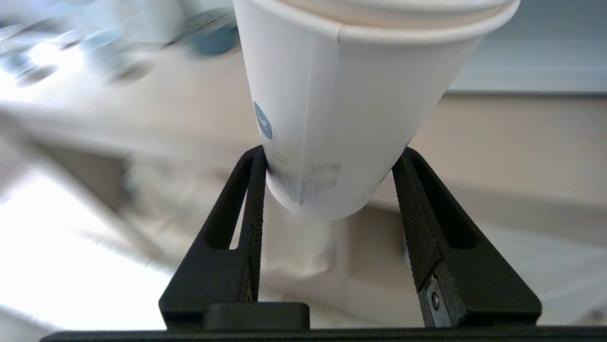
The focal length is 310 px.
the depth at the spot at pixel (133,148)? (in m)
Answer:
It's about 0.626 m away.
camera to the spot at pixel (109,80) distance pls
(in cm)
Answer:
Roughly 66.7 cm.
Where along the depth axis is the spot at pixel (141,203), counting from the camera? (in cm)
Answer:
The camera is 108.2 cm from the spot at pixel (141,203).
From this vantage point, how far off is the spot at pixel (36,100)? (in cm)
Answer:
It's 65.6 cm away.
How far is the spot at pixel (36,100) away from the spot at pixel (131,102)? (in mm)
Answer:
Just about 243 mm.
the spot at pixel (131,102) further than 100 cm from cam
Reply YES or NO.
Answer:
NO
